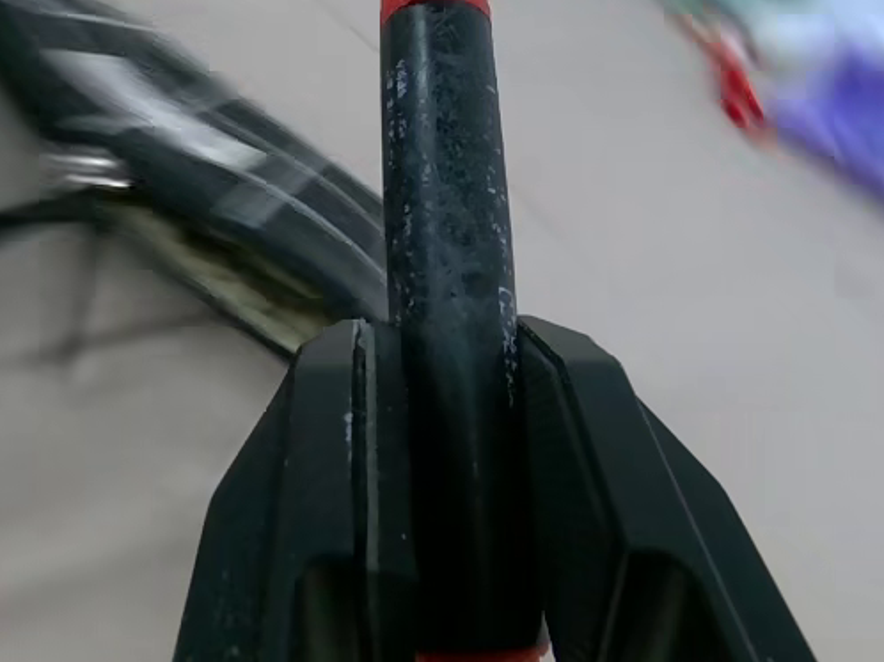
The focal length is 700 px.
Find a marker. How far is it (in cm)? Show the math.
Position in the image: (444, 167)
Endpoints: (389, 289), (513, 279)
Apparent size = √((513 - 389)² + (289 - 279)²) = 124 px
Physical size ≈ 1.6 cm
Depth = focal length · physical size / apparent size = 700 · 1.6 / 124 = 9.0 cm
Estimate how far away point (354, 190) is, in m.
0.209
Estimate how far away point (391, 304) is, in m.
0.094
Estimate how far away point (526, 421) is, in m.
0.080
